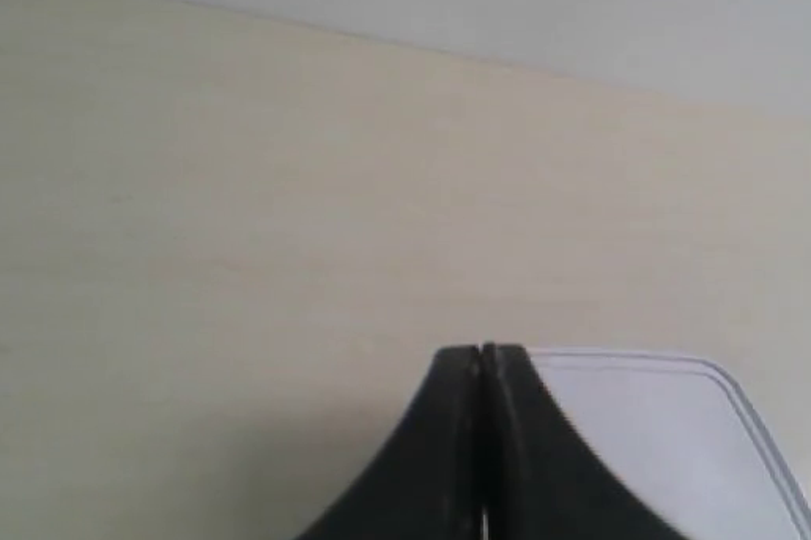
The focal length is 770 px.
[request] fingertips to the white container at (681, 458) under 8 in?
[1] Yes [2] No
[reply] [2]
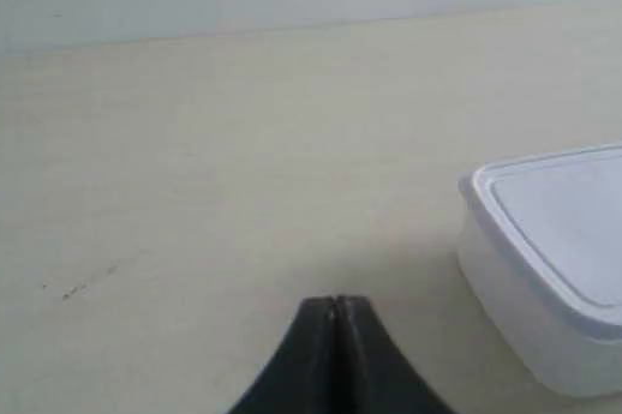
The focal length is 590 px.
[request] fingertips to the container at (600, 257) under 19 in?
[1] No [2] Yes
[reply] [2]
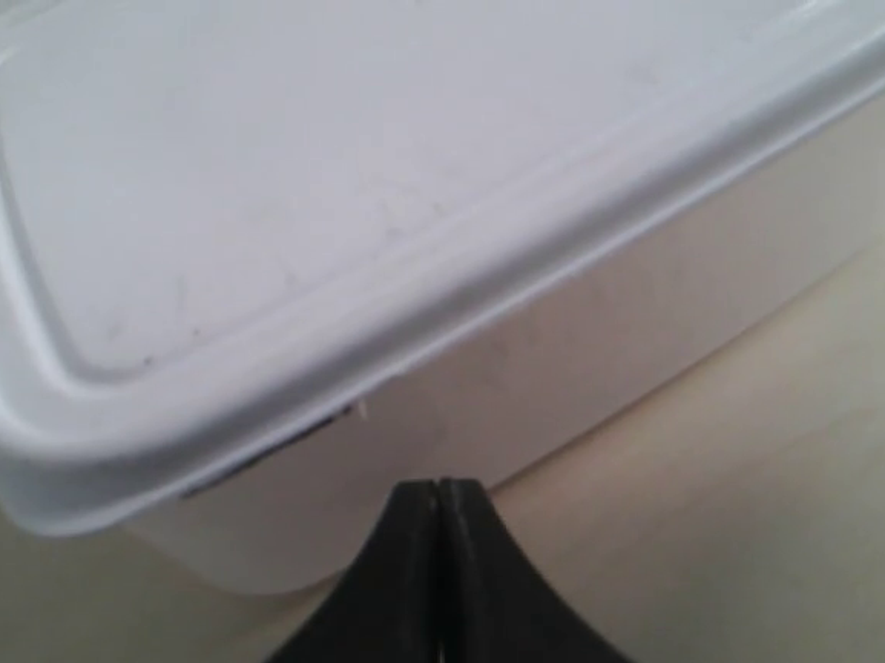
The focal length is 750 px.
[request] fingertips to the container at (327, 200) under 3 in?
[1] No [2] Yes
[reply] [2]
